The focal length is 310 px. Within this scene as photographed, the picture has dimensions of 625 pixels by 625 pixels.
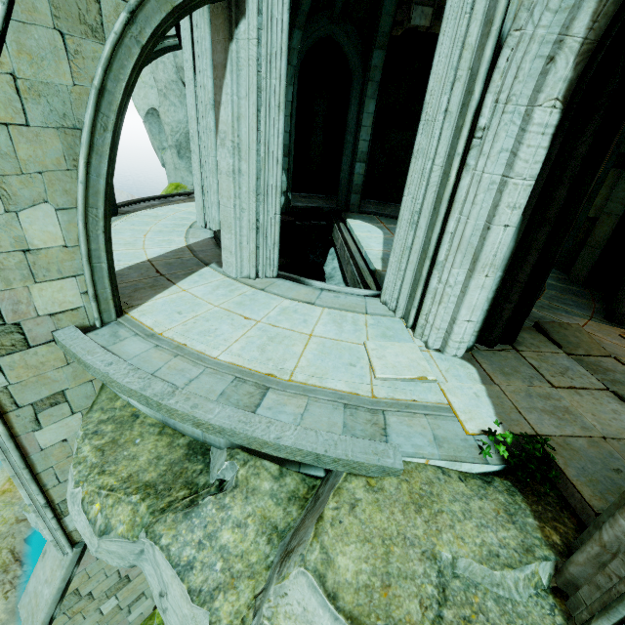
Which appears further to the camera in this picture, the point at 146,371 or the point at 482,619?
the point at 146,371

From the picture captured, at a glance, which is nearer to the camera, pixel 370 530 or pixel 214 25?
pixel 370 530

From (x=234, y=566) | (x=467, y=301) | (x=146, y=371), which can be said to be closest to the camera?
(x=234, y=566)

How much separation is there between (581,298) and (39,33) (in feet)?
32.4

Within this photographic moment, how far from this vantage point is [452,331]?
4.37m

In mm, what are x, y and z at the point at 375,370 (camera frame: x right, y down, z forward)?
(806, 744, 4000)

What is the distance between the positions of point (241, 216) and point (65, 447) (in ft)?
15.2

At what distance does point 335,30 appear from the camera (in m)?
10.3

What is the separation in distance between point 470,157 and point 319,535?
4169 millimetres

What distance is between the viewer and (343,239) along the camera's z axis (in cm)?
1023

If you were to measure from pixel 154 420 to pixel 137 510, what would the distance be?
3.93 feet

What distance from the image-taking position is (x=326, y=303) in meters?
5.65

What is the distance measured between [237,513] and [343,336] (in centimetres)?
262

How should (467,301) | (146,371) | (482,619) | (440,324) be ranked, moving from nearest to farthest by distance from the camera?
(482,619) → (146,371) → (467,301) → (440,324)

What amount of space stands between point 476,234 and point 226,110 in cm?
416

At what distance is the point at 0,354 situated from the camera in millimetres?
3734

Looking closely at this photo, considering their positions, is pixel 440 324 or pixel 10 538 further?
pixel 10 538

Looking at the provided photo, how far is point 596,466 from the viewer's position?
3057 mm

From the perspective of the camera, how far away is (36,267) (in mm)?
3662

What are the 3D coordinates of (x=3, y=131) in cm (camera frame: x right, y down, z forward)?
(-303, -177, 306)

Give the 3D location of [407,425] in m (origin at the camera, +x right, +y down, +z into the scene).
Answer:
(1.02, 1.21, 3.35)

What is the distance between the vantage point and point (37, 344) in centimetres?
397

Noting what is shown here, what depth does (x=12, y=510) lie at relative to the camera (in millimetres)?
15305
